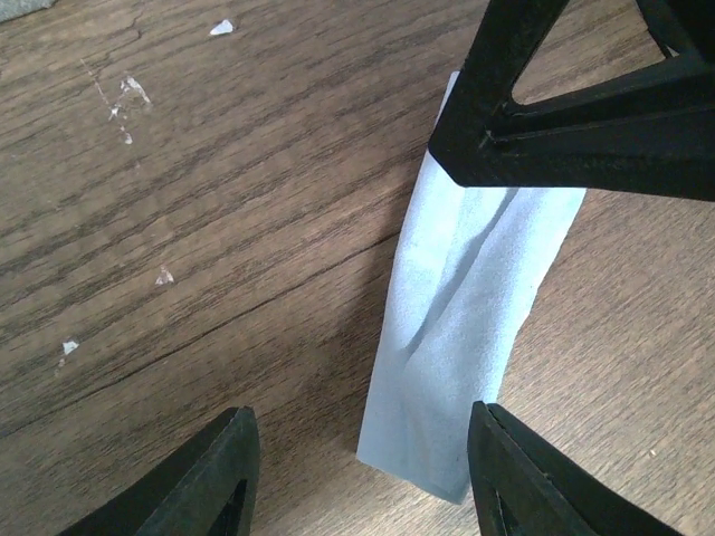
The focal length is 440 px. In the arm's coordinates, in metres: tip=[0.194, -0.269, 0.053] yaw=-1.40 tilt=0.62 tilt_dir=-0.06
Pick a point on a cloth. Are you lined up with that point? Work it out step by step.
Cloth: pixel (477, 248)
Going straight down, the gripper lands at: (341, 404)
Offset right in the image ≈ 0.046 m
Offset up in the image ≈ 0.050 m
Image right, in the arm's axes = (cos(yaw), sin(yaw)) = (cos(-1.40), sin(-1.40)) = (0.170, -0.985)
Image up, in the arm's axes = (-sin(yaw), cos(yaw)) = (0.985, 0.170)
Move = offset right · image right + offset up · image up = 0.046 · (0.170, -0.985) + 0.050 · (0.985, 0.170) = (0.057, -0.037) m
Goal = tip + move = (0.194, -0.269) + (0.057, -0.037) = (0.251, -0.306) m
Distance to move = √(0.057² + (-0.037)²) = 0.068 m
Lined up (within 0.02 m)? 0.068 ≥ 0.02, so no
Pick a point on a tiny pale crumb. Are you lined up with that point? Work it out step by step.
Tiny pale crumb: pixel (225, 27)
Going straight down, the gripper lands at: (341, 404)
Offset right in the image ≈ -0.042 m
Offset up in the image ≈ 0.129 m
Image right, in the arm's axes = (cos(yaw), sin(yaw)) = (cos(-1.40), sin(-1.40)) = (0.170, -0.985)
Image up, in the arm's axes = (-sin(yaw), cos(yaw)) = (0.985, 0.170)
Move = offset right · image right + offset up · image up = -0.042 · (0.170, -0.985) + 0.129 · (0.985, 0.170) = (0.120, 0.063) m
Goal = tip + move = (0.194, -0.269) + (0.120, 0.063) = (0.314, -0.206) m
Distance to move = √(0.120² + 0.063²) = 0.136 m
Lined up (within 0.02 m)? 0.136 ≥ 0.02, so no
